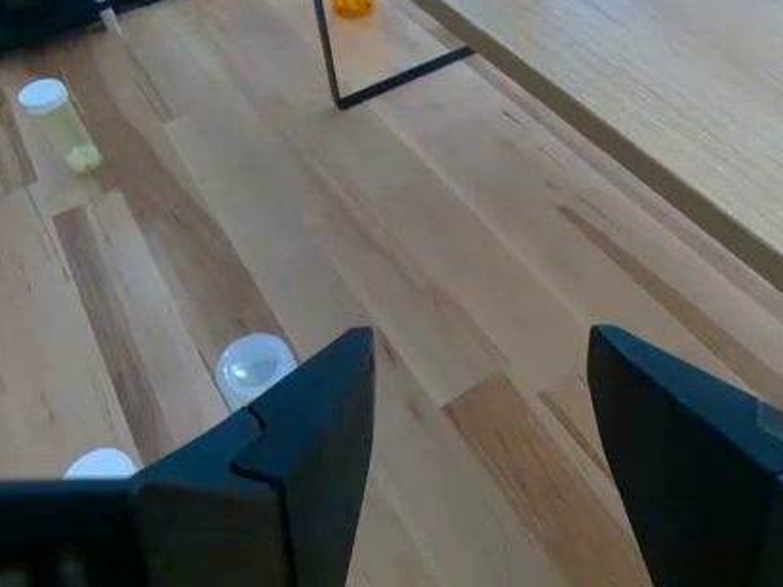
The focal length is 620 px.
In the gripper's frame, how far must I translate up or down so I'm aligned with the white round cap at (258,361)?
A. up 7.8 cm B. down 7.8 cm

B

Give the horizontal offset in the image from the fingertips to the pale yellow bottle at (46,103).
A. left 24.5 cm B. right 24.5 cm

A

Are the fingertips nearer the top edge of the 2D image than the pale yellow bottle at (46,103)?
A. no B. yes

A

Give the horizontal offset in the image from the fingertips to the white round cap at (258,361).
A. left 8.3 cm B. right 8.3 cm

A

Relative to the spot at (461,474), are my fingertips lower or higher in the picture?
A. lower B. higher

B

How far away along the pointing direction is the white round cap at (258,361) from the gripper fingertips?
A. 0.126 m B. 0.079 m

A

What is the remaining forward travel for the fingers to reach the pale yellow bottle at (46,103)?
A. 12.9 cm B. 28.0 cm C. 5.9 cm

B

